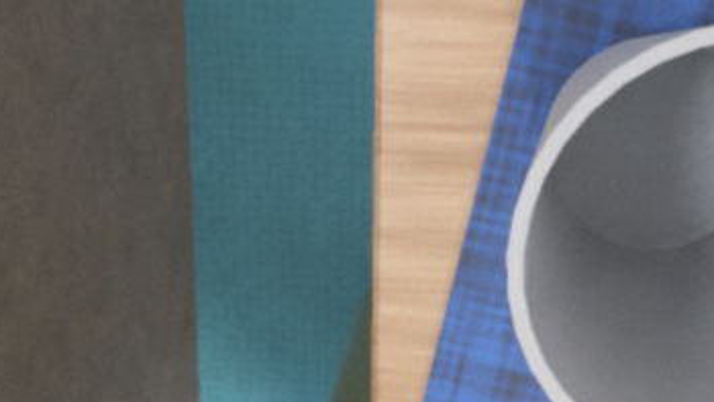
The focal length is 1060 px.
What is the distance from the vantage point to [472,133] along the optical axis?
299 millimetres

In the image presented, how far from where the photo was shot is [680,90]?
0.933ft

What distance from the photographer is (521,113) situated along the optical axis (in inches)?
11.60

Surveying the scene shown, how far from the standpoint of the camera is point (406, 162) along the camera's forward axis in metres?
0.30

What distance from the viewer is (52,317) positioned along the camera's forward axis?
0.72 m

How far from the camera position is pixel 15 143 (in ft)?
2.15

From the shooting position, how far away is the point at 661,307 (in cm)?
26.4

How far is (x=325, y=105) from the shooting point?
103.4 cm

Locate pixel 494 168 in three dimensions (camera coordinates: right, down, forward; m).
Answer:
(0.039, -0.009, 0.299)

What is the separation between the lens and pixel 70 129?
0.74 metres
